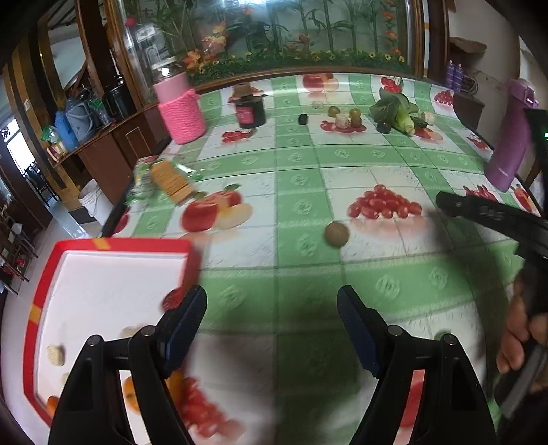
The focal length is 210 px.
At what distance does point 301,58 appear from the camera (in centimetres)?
88.5

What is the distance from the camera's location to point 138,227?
247mm

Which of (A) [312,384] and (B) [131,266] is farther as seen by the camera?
(B) [131,266]

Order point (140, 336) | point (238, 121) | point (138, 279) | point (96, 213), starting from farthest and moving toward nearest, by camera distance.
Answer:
point (96, 213) > point (238, 121) > point (138, 279) > point (140, 336)

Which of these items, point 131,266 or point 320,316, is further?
point 131,266

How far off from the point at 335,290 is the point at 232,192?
0.551ft

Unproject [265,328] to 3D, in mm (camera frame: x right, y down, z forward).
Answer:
(-5, 75, 152)

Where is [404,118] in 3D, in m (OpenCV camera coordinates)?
(0.244, -0.209, 0.292)

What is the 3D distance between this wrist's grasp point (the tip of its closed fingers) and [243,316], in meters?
0.051

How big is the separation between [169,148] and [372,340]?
1.521 feet

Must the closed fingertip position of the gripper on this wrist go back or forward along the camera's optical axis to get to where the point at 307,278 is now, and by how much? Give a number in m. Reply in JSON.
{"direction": "forward", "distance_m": 0.044}

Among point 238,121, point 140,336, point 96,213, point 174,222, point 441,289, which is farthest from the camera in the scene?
point 96,213

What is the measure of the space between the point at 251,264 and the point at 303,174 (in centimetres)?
13.7

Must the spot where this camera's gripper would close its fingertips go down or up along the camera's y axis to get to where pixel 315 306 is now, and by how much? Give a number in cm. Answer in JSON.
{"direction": "down", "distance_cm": 2.4}

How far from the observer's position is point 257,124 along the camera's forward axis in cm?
37.0

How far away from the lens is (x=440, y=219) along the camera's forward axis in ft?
0.613

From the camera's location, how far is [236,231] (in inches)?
8.51

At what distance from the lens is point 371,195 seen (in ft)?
0.726

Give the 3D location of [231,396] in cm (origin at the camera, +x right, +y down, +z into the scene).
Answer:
(-3.0, 12.1, 11.9)

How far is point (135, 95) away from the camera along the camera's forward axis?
35.46 inches

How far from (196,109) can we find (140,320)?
0.376 metres

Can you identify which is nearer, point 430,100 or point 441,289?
point 441,289

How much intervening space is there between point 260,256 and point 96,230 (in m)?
2.053

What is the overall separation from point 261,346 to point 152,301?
0.109 m

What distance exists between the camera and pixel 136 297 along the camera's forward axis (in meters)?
0.171

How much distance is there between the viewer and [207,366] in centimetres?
13.6

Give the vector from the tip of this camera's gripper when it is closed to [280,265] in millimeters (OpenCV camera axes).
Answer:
(8, -5, 55)
